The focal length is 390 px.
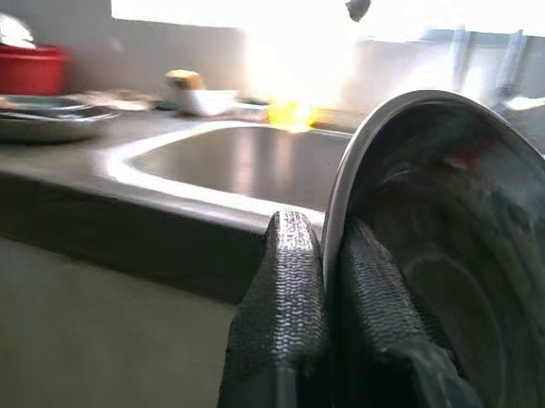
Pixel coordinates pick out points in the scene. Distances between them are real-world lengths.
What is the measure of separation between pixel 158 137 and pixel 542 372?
50.4cm

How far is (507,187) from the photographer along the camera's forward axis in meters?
0.165

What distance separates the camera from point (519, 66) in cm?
57.6

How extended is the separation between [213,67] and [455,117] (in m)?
0.788

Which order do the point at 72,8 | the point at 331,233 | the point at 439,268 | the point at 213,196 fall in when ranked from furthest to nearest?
the point at 72,8
the point at 213,196
the point at 439,268
the point at 331,233

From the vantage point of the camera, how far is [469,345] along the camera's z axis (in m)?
0.158

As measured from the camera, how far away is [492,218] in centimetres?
16.8

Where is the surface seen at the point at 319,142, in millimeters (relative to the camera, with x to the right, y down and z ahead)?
(95, -124, 768)

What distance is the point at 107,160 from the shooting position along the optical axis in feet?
1.309

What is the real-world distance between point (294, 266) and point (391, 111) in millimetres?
66

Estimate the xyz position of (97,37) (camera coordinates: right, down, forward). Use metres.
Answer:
(-0.420, -0.400, 0.916)

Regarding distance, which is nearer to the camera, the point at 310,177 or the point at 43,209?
the point at 43,209

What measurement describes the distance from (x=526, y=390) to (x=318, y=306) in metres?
0.141

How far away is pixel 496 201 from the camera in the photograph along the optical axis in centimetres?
16.7

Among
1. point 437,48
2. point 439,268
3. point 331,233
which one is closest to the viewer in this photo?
point 331,233

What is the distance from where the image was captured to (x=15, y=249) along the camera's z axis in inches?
16.40

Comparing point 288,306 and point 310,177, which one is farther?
point 310,177

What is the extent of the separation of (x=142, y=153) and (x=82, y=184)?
125 millimetres

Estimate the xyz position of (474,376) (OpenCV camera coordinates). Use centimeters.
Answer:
(8.1, 6.9, 15.4)

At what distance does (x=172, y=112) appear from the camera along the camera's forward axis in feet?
2.665

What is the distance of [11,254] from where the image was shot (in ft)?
1.383

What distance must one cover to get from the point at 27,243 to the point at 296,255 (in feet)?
1.376
